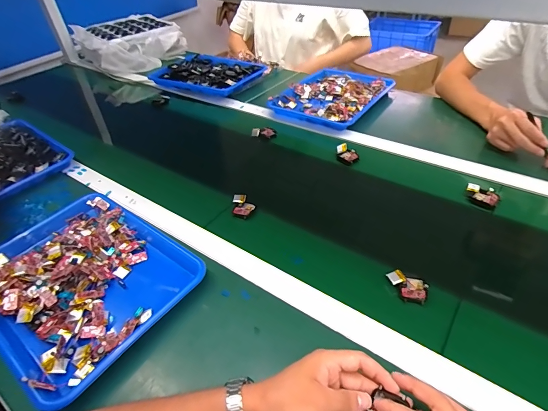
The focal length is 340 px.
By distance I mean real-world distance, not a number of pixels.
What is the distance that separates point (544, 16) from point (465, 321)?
70.1 cm

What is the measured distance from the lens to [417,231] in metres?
1.053

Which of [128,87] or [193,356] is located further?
[128,87]

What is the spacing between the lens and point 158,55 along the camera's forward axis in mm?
1211

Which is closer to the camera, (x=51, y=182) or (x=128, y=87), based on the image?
(x=51, y=182)

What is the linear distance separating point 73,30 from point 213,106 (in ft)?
2.108

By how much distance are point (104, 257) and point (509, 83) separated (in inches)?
46.72

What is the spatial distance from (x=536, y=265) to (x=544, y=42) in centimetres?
54.3

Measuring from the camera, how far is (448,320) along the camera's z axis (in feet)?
1.447

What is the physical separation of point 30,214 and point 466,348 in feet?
3.009

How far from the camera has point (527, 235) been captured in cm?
89.5

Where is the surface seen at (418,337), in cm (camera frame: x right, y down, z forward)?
(19.2, 17.5, 44.7)

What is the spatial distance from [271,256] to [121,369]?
0.277m

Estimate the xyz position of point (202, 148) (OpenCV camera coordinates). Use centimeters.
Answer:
(-22.9, -18.1, 108.0)

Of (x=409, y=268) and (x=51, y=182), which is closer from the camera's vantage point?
(x=51, y=182)

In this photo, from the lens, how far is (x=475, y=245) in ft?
3.193

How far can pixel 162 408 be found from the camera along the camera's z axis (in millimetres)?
331

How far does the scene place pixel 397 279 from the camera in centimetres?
47.5

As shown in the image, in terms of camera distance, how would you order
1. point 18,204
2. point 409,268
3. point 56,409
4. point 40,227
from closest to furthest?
1. point 56,409
2. point 40,227
3. point 18,204
4. point 409,268

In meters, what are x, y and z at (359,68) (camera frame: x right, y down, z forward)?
(0.562, -0.903, 2.221)

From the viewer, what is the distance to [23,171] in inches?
28.20

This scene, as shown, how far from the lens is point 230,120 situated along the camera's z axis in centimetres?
101.5

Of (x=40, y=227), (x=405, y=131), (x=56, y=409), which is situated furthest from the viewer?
(x=405, y=131)
